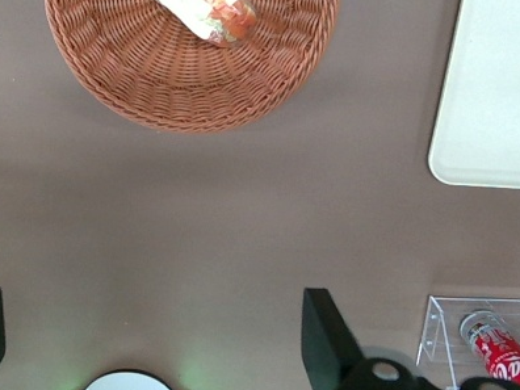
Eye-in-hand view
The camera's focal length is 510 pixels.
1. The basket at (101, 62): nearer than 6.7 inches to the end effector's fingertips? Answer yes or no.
No
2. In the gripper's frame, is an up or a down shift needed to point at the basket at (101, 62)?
Up
